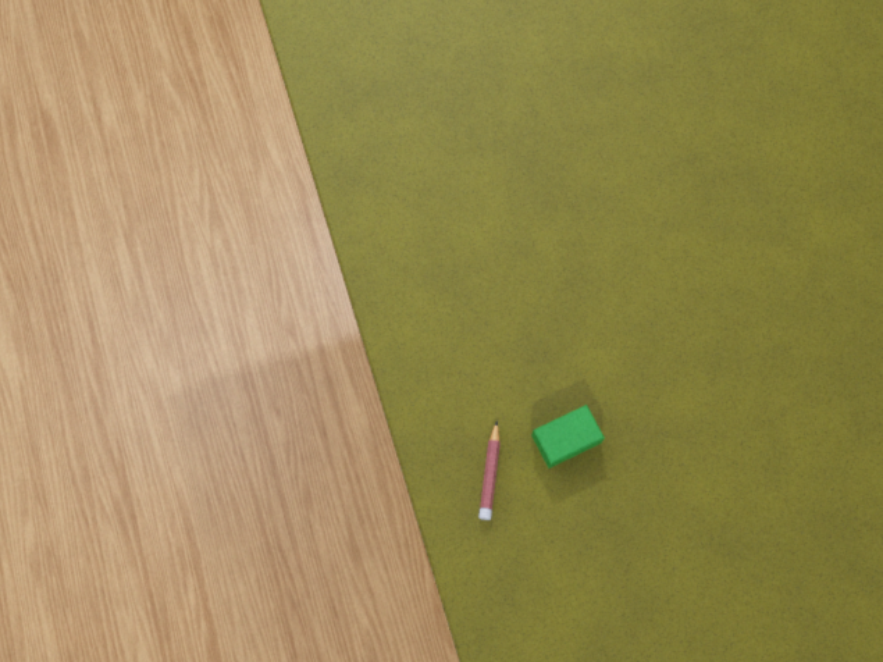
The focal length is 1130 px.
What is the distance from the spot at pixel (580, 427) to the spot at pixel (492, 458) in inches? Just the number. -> 3
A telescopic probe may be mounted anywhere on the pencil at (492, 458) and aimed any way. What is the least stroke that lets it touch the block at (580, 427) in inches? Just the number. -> 1
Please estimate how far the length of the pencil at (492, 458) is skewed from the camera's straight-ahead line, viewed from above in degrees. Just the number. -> 6
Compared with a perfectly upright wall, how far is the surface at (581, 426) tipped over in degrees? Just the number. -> 90
